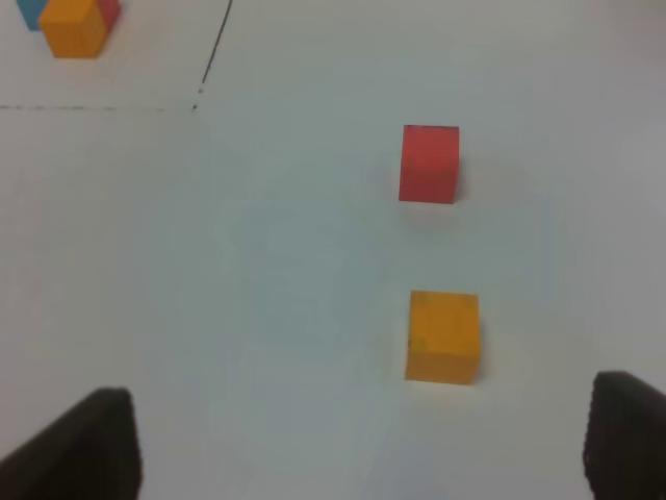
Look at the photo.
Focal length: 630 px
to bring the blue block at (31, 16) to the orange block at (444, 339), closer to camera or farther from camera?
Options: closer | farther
closer
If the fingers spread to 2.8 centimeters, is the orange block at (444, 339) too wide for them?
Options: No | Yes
Yes
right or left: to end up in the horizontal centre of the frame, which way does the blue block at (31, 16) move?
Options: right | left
right
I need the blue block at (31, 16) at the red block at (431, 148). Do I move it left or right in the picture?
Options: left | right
right
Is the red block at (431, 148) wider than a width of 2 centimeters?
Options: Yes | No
Yes
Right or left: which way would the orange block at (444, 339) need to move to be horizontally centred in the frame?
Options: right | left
left
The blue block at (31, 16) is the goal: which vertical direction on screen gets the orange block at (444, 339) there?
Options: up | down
up
